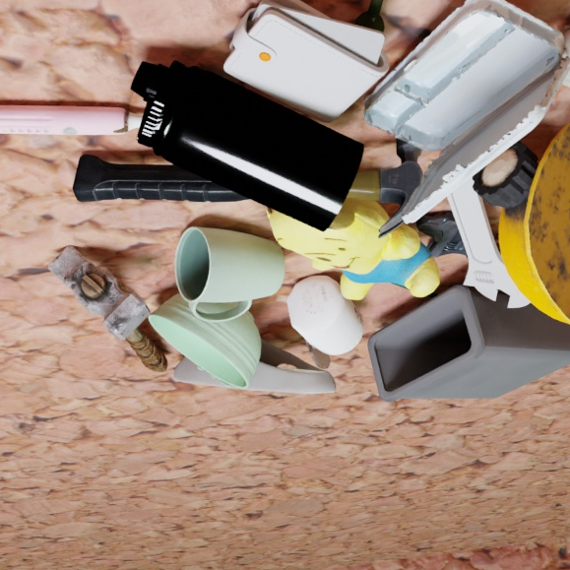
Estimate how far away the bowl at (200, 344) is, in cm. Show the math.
Edges: (155, 330), (258, 330)
Actual size parallel to the image plane ≈ 12.8 cm
Size in pixels = 258 - 155 = 103 px
Focal length ≈ 900 px
Distance from the camera = focal length * actual size / size in pixels = 900 * 12.8 / 103 = 111.8 cm
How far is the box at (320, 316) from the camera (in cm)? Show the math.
Edges: (300, 281), (347, 353)
Actual size parallel to the image plane ≈ 11.2 cm
Size in pixels = sqrt((347 - 300)^2 + (353 - 281)^2) = 86 px
Distance from the camera = focal length * actual size / size in pixels = 900 * 11.2 / 86 = 117.2 cm
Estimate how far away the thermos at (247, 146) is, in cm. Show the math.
Edges: (131, 89), (349, 191)
Actual size parallel to the image plane ≈ 20.7 cm
Size in pixels = sqrt((349 - 131)^2 + (191 - 89)^2) = 241 px
Distance from the camera = focal length * actual size / size in pixels = 900 * 20.7 / 241 = 77.3 cm
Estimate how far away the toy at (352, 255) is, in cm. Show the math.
Edges: (268, 211), (438, 285)
Actual size parallel to the image plane ≈ 20.0 cm
Size in pixels = sqrt((438 - 268)^2 + (285 - 211)^2) = 185 px
Distance from the camera = focal length * actual size / size in pixels = 900 * 20.0 / 185 = 97.3 cm
